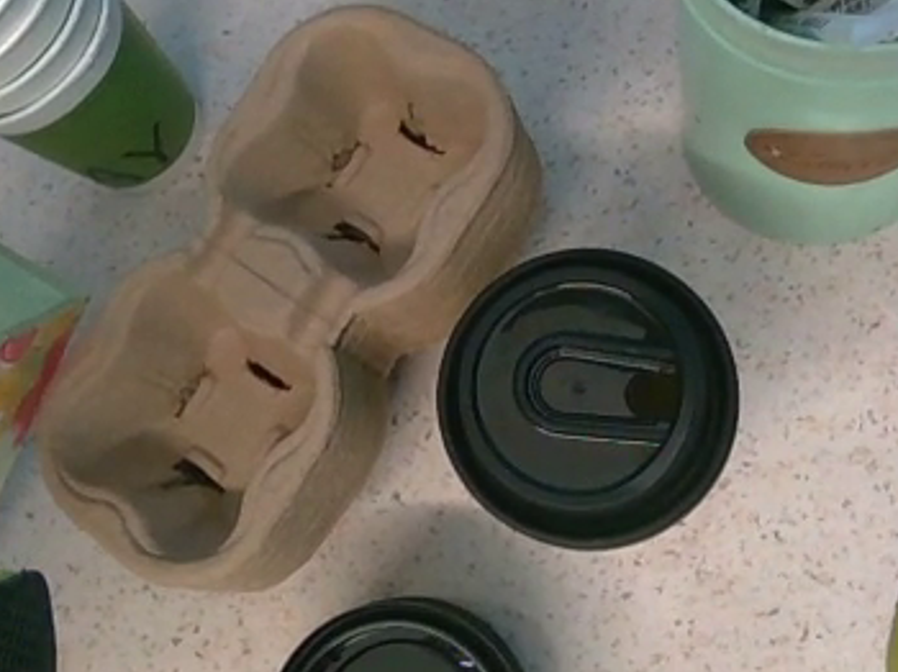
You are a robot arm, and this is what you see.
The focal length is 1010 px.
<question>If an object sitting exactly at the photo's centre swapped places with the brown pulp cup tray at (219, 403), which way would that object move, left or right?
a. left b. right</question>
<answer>a.</answer>
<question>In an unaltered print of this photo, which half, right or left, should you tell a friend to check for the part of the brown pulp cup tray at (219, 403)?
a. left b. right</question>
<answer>a.</answer>
